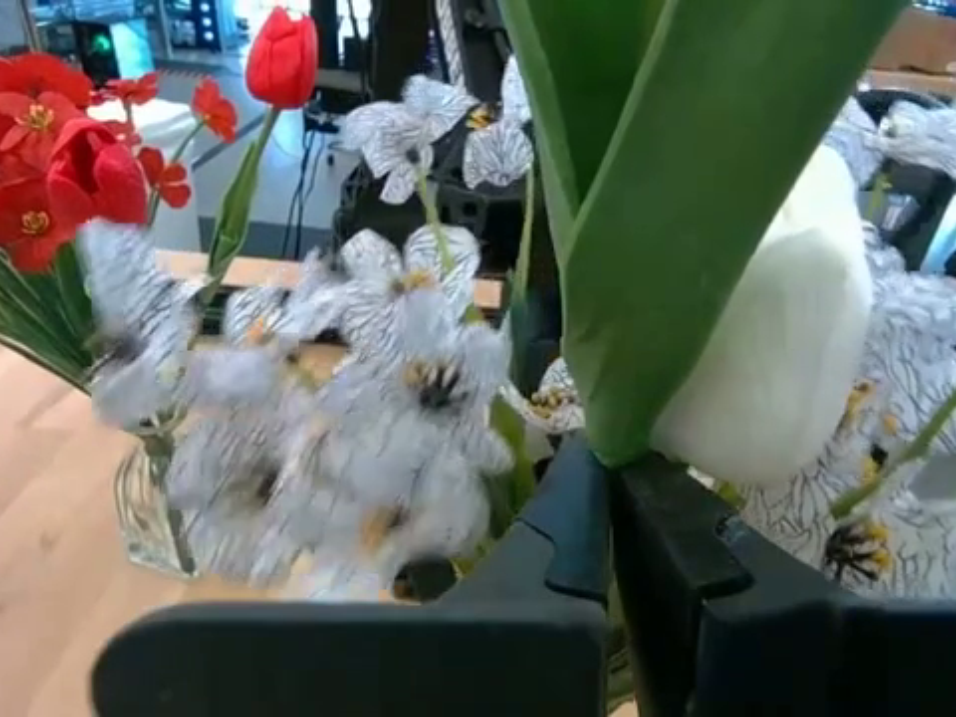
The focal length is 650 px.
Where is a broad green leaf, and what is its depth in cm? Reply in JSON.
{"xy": [751, 66], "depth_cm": 6.8}
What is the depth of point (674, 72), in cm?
7.0
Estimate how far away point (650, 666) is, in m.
0.079
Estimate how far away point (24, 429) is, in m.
0.506
